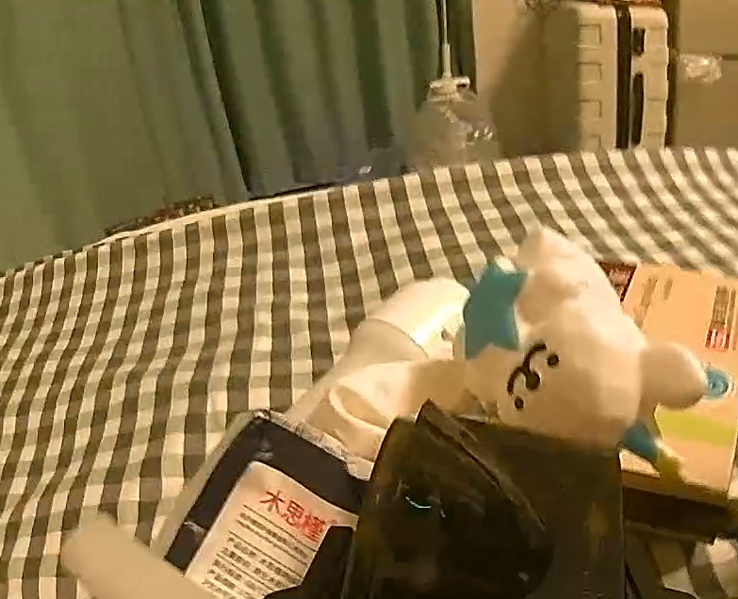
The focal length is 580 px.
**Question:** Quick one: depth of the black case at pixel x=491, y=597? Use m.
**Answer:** Around 0.081 metres.

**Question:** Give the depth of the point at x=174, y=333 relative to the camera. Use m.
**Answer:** Around 0.293 metres.

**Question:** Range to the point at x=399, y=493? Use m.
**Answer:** Around 0.097 metres.

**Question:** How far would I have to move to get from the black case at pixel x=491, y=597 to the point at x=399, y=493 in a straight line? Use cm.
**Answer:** Around 2.4 centimetres.

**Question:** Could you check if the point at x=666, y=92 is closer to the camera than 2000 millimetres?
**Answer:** Yes.

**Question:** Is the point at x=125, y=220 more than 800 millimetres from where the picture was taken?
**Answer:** Yes.

